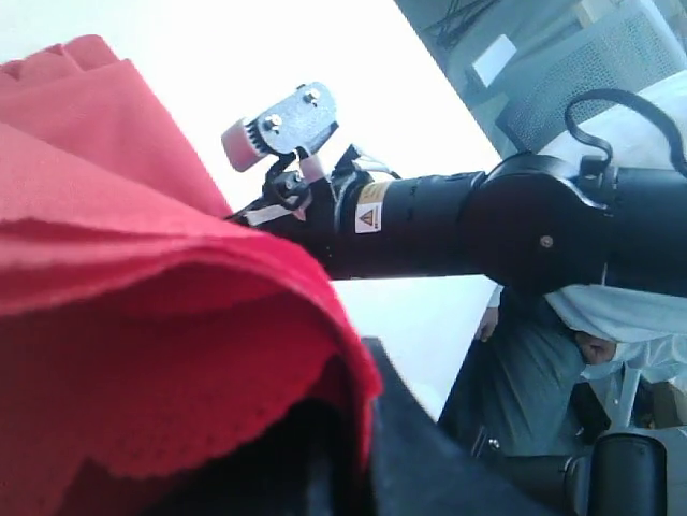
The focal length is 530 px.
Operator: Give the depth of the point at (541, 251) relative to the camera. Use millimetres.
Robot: Approximately 246 millimetres.
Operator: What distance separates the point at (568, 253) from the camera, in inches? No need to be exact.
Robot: Approximately 10 inches.
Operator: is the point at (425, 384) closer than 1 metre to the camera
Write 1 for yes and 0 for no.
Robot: 1
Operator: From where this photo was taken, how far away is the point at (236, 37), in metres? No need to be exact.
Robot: Approximately 0.51 metres.
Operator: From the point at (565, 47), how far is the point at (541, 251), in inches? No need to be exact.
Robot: Approximately 39 inches.
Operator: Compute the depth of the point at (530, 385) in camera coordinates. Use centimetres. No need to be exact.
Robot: Approximately 81 centimetres.
